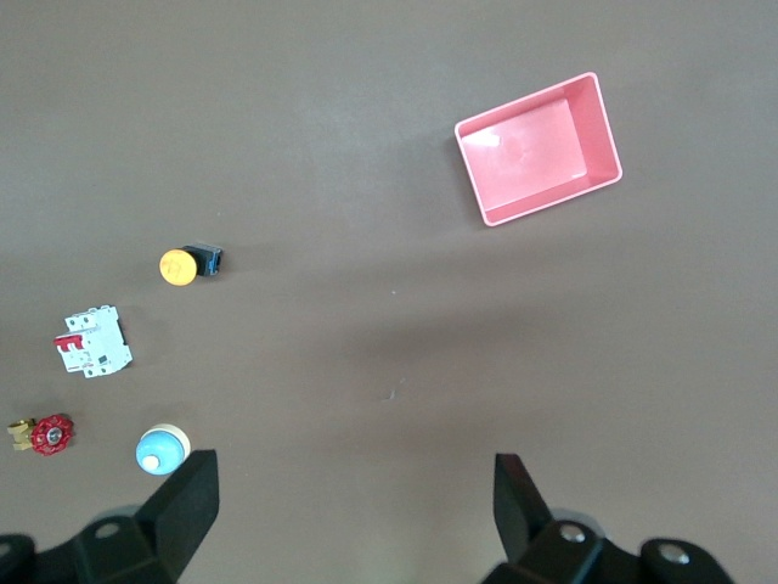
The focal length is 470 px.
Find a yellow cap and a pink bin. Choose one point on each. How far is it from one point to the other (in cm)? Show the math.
Yellow cap: at (176, 264), depth: about 49.4 cm
Pink bin: at (539, 151), depth: about 53.0 cm
Difference across the image: about 41.4 cm
Depth difference = 53.0 - 49.4 = 3.6 cm
Straight-line distance = sqrt(difference across the image^2 + depth difference^2) = sqrt(41.4^2 + 3.6^2) = 41.6 cm
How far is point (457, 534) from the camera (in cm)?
64.2
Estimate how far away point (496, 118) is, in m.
0.503
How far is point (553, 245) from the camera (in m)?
0.553
